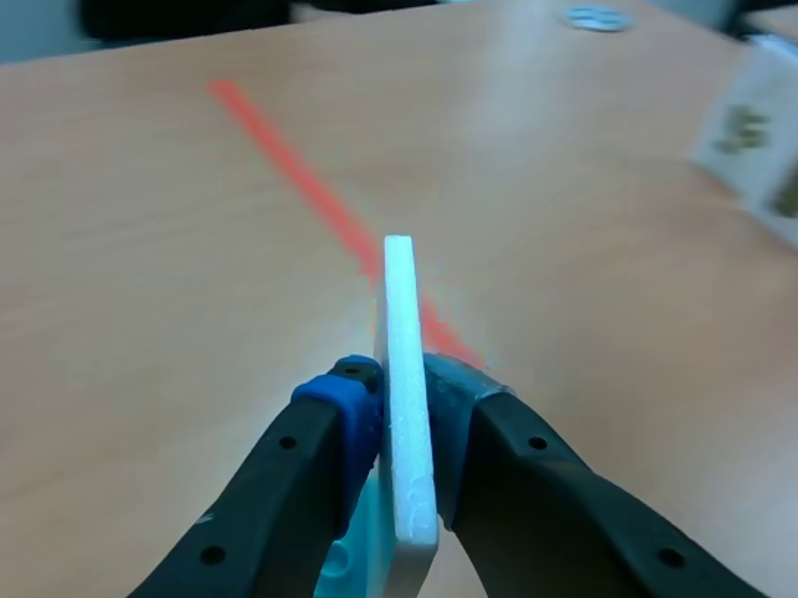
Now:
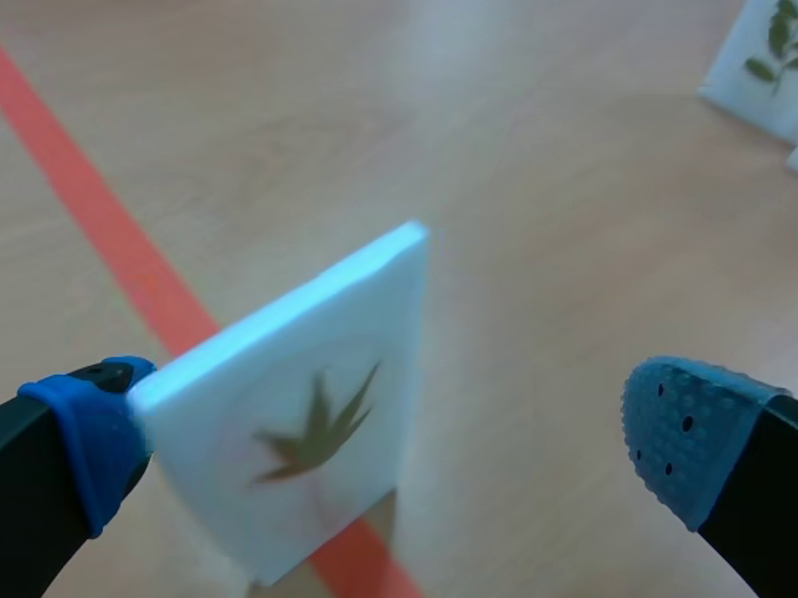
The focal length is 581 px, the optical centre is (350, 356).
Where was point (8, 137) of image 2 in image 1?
[259, 143]
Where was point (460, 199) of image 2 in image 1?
[527, 204]
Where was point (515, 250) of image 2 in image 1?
[557, 234]
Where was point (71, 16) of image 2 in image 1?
[286, 75]
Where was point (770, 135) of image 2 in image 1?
[730, 189]
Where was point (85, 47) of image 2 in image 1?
[297, 95]
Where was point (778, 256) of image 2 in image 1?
[718, 255]
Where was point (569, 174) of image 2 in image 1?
[595, 197]
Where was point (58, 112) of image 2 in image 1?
[286, 132]
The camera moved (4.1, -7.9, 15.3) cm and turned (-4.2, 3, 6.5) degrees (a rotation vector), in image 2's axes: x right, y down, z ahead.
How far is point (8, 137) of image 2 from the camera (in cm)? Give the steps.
In image 1: (259, 143)
Lens distortion: small
With the camera's turn undone = (259, 143) rotated by (4.2, -3, -6.5) degrees = (197, 105)
Shift in x = 197 - 8 = 189 px
Pixels from centre = 197 - 350 = -153 px
Depth = (focal length * move right - pixels from centre * move ahead) / shift = (581 * 4.1 - (-153) * 15.3) / 189 = (2382.1 - (-2340.9)) / 189 = 4723 / 189 = 25.0 cm
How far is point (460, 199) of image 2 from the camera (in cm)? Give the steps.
In image 1: (527, 204)
Lens distortion: small
With the camera's turn undone = (527, 204) rotated by (4.2, -3, -6.5) degrees = (477, 142)
Shift in y = 142 - 199 = -57 px
Pixels from centre = 142 - 356 = -214 px
Depth = (focal length * move down - pixels from centre * move ahead) / shift = (581 * (-7.9) - (-214) * 15.3) / (-57) = (-4589.9 - (-3274.2)) / (-57) = -1315.7 / (-57) = 23.1 cm
